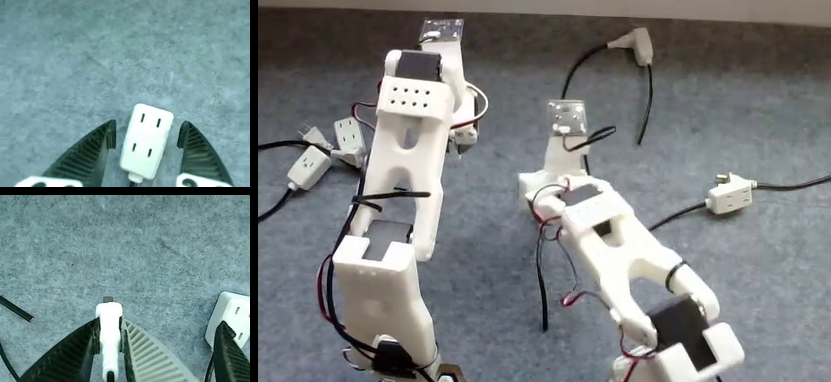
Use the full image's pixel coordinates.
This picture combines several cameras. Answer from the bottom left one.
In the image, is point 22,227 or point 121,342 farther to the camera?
point 22,227

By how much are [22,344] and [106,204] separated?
0.147 metres

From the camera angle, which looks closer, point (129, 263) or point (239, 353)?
point (239, 353)

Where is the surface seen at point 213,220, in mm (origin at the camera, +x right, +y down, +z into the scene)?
(70, -54, 185)

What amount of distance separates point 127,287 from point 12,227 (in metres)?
0.105

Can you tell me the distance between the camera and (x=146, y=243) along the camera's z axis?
18.6 centimetres

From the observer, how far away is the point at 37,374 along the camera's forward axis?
3.30 inches

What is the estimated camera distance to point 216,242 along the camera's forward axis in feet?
0.622

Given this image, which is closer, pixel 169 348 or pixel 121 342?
pixel 121 342

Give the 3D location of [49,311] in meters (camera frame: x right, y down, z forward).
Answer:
(-0.068, 0.021, 0.199)

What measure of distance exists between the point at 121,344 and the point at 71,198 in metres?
0.118

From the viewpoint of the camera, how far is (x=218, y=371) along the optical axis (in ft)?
0.491

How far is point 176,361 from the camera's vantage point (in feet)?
0.308

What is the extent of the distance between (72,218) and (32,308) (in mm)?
86

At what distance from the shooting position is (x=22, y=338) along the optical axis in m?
0.205

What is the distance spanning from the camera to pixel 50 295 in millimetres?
194

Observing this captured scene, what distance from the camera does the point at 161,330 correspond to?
210 mm
